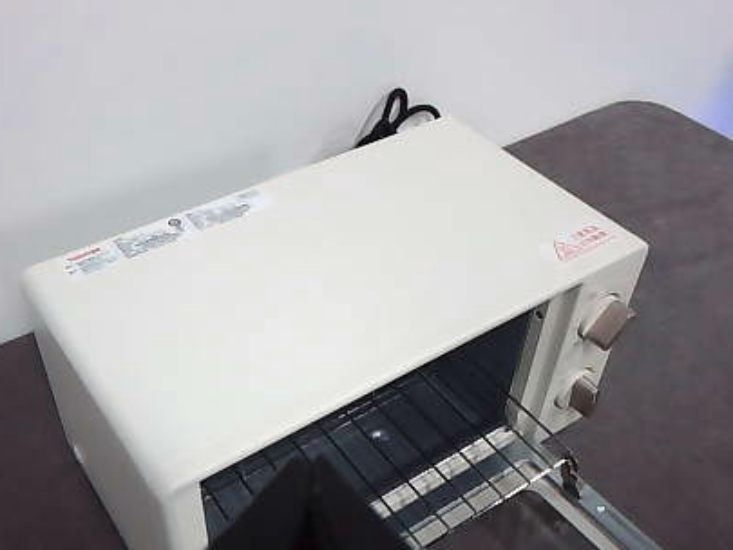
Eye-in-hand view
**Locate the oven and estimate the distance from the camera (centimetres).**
[330, 284], 51.5 centimeters

